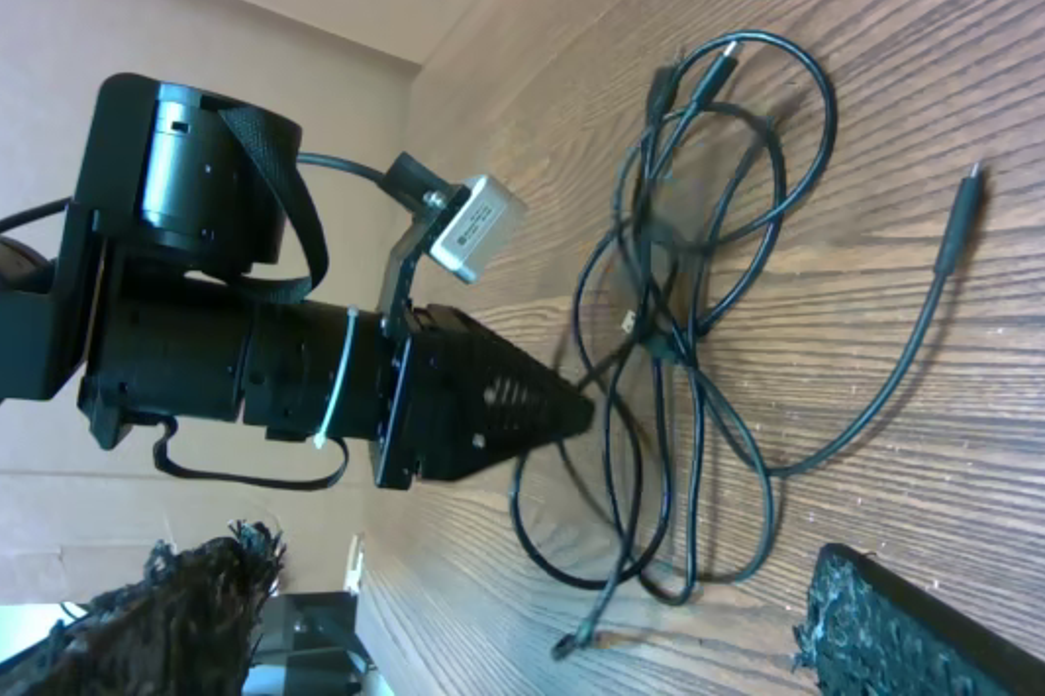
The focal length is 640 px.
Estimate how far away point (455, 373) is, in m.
0.260
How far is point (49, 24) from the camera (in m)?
0.752
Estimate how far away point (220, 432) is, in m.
0.815
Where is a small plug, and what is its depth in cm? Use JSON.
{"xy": [963, 216], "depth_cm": 22.9}
